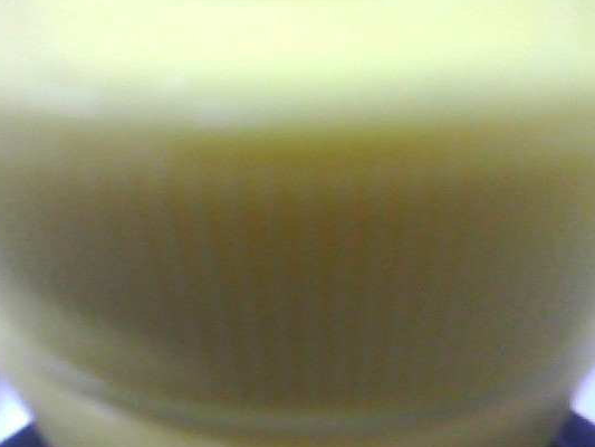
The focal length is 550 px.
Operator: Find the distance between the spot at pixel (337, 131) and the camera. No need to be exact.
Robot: 0.13 m
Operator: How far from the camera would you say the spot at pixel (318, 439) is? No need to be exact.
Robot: 0.08 m
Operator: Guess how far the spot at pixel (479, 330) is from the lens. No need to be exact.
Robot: 0.11 m
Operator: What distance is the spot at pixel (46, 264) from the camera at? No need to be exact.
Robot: 0.13 m
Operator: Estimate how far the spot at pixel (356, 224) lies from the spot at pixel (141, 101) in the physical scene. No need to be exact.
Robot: 0.06 m
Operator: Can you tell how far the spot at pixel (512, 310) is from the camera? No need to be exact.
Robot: 0.14 m
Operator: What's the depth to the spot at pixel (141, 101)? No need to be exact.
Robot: 0.13 m
